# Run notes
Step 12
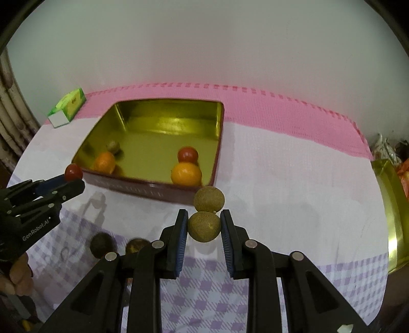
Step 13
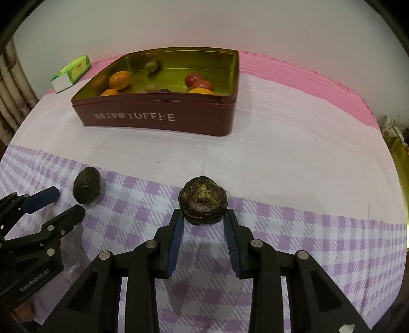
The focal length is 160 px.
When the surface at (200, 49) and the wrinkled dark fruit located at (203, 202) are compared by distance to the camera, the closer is the wrinkled dark fruit located at (203, 202).
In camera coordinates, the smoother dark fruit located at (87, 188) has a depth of 115mm.
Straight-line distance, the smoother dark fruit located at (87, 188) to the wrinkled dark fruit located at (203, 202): 107mm.
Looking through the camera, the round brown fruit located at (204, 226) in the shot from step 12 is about 106mm away.
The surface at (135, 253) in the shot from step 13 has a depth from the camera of 69mm.
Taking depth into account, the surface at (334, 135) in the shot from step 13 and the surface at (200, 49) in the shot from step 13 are 273mm apart.
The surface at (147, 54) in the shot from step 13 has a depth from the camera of 237mm.
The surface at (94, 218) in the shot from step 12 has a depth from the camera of 197mm.
